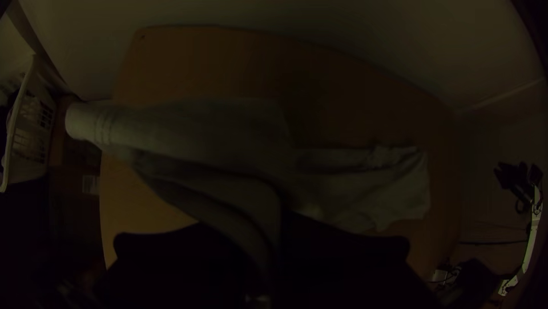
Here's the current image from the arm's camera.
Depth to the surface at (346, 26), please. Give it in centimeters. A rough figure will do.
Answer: ~35 cm.
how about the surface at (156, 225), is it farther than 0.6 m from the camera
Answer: No.
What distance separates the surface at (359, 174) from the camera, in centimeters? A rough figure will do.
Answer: ~34 cm.
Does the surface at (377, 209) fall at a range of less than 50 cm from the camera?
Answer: Yes.
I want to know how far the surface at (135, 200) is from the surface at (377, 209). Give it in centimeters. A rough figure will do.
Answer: ~42 cm.
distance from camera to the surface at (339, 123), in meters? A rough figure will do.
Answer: ~0.36 m.
